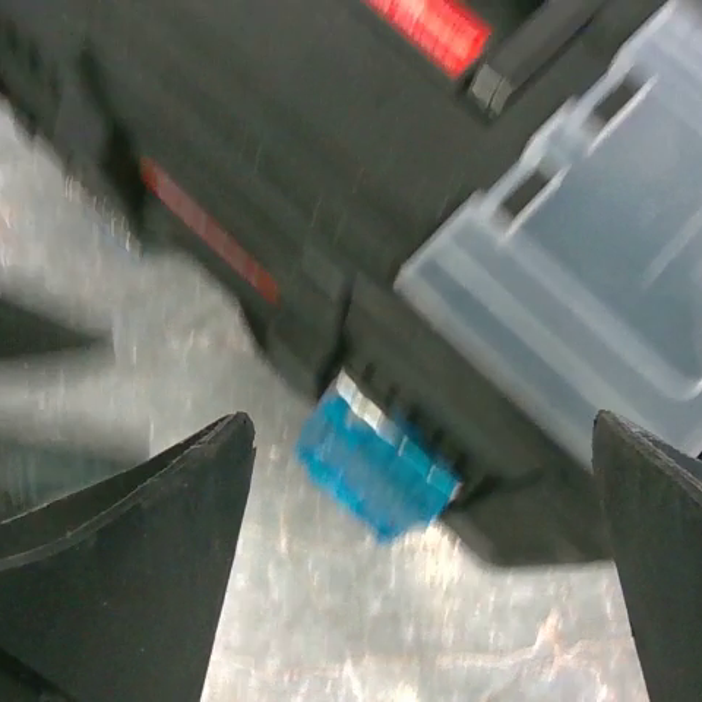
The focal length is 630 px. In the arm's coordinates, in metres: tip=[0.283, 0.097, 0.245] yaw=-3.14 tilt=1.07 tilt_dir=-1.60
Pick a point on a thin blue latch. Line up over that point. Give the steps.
Thin blue latch: at (392, 483)
Going straight down, the gripper lands at: (408, 443)
Offset right in the picture ≈ -0.006 m
Offset up in the picture ≈ -0.016 m
Picture right, in the arm's axes = (cos(yaw), sin(yaw)) = (cos(-3.14), sin(-3.14)) = (-1.000, -0.002)
Picture up, in the arm's axes = (-sin(yaw), cos(yaw)) = (0.002, -1.000)
Move = offset right × picture right + offset up × picture up = -0.006 × (-1.000, -0.002) + (-0.016) × (0.002, -1.000) = (0.006, 0.016) m
Target = tip + move = (0.283, 0.097) + (0.006, 0.016) = (0.289, 0.113) m
Distance to move = √(0.006² + 0.016²) = 0.017 m
Lined up to begin with (within 0.02 m)? 0.017 < 0.02, so yes
